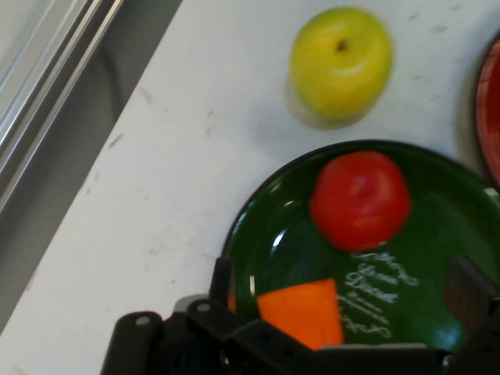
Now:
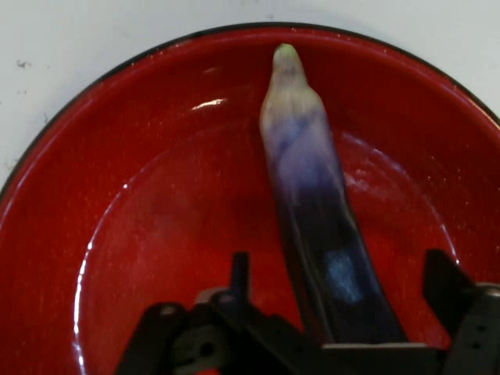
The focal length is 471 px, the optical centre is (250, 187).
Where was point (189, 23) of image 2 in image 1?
out of view
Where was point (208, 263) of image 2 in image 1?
out of view
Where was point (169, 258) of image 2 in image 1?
out of view
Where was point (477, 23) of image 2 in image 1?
out of view
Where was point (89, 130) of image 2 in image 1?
out of view
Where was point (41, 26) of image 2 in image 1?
out of view
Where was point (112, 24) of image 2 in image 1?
out of view
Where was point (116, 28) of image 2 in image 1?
out of view
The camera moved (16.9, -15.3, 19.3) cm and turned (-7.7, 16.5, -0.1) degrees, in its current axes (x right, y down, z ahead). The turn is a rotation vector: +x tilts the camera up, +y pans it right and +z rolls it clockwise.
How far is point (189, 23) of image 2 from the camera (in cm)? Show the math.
Match in image 1: out of view, so can't triangulate
Depth ≈ 24.1 cm
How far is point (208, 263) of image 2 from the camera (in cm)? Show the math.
Match in image 1: out of view, so can't triangulate
Depth ≈ 22.1 cm
